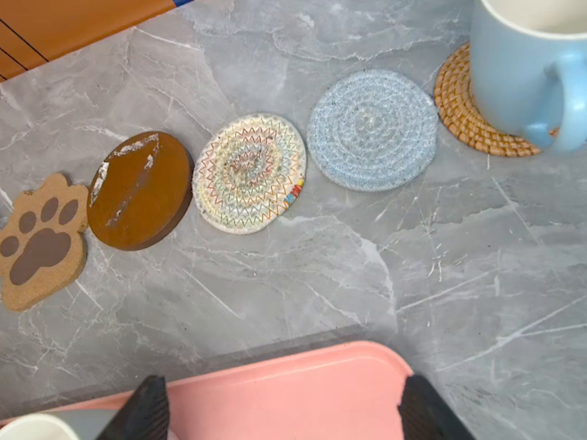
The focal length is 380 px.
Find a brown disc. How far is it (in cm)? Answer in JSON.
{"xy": [139, 190], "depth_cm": 34.7}
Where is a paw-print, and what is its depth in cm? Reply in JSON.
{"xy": [37, 248], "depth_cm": 36.1}
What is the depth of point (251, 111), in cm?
36.1
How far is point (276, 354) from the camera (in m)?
0.266
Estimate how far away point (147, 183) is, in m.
0.348
